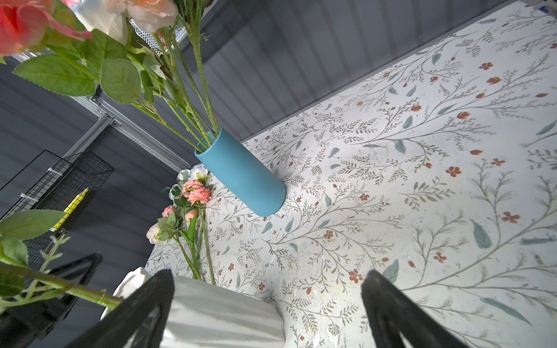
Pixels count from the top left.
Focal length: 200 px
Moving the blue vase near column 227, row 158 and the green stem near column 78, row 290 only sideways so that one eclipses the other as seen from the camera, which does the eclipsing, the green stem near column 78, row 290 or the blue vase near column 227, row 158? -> the green stem
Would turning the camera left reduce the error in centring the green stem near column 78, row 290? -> yes
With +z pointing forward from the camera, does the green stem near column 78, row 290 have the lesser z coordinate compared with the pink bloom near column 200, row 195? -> yes
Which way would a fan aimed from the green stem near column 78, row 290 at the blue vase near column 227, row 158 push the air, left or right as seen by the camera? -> right
